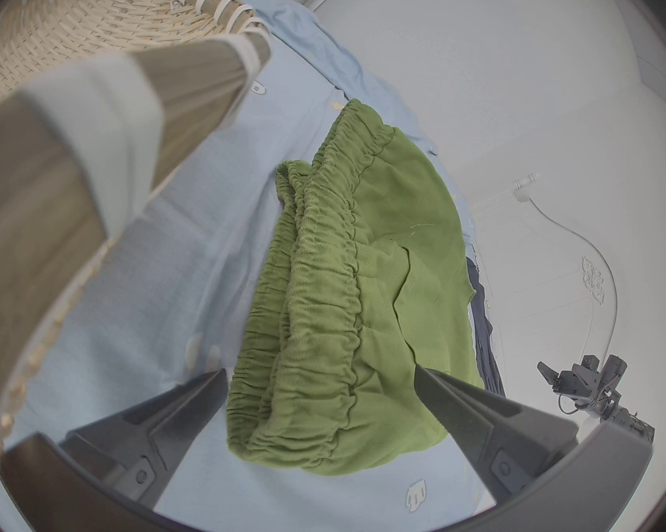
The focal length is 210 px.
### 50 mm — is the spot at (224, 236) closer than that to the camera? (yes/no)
No.

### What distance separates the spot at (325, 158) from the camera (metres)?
That's 0.096 m.

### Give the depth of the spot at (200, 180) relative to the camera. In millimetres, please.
Its depth is about 90 mm.

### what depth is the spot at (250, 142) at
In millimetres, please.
The camera is 126 mm from the spot at (250, 142).

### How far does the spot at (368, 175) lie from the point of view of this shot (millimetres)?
119 mm or so.

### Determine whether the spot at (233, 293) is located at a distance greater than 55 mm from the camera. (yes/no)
Yes.

